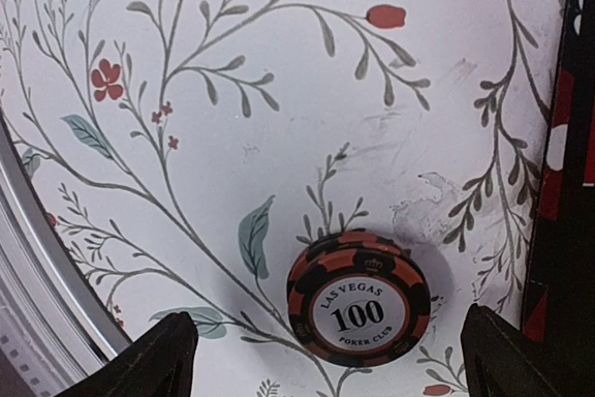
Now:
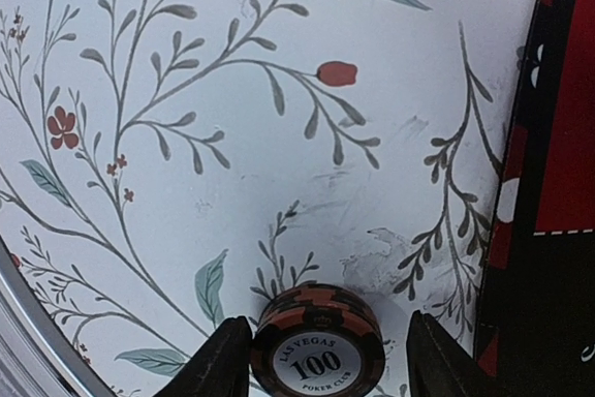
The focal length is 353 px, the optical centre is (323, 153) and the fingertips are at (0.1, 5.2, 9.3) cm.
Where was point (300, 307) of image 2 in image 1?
[349, 249]
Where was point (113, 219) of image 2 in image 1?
[155, 169]
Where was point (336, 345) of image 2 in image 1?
[382, 294]
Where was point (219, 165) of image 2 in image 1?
[268, 108]
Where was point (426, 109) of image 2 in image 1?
[474, 52]
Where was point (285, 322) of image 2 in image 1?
[334, 263]
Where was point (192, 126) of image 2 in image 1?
[241, 70]
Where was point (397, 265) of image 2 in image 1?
[447, 212]
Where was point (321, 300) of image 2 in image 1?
[371, 243]
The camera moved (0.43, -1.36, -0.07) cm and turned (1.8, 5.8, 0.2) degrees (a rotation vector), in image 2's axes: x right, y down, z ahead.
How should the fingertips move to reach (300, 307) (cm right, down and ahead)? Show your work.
In image 1: (349, 249)
Lens distortion: too large to triangulate
Estimated depth ≈ 8.9 cm
Right of the camera ≈ -0.6 cm
Down from the camera ≈ 4.1 cm
From the fingertips = (right, down, depth) - fingertips = (-0.6, 4.1, 8.9) - (0.1, 5.2, 9.3) = (-0.7, -1.1, -0.4) cm
Between the fingers? maybe
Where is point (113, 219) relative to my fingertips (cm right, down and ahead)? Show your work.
In image 1: (155, 169)
Lens distortion: too large to triangulate
Estimated depth ≈ 10.3 cm
Right of the camera ≈ -7.1 cm
Down from the camera ≈ 2.2 cm
From the fingertips = (right, down, depth) - fingertips = (-7.1, 2.2, 10.3) - (0.1, 5.2, 9.3) = (-7.2, -3.0, 1.0) cm
Between the fingers? no
